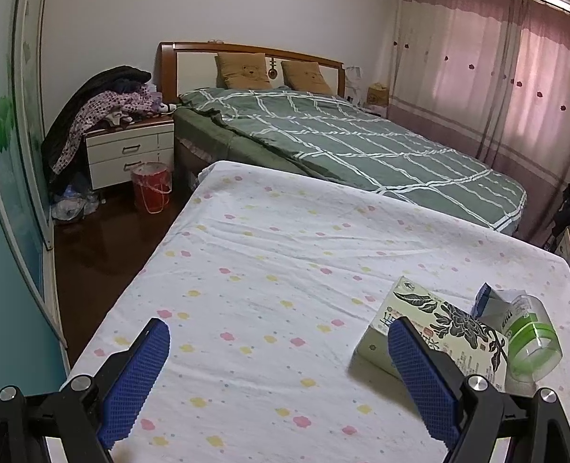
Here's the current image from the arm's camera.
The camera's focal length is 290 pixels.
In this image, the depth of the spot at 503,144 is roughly 217.6 cm.
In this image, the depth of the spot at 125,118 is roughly 146.4 cm.
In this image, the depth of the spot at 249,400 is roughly 15.4 cm.
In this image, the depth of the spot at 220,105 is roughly 166.6 cm.
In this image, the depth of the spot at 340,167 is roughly 105.4 cm.
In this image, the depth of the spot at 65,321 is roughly 90.9 cm.
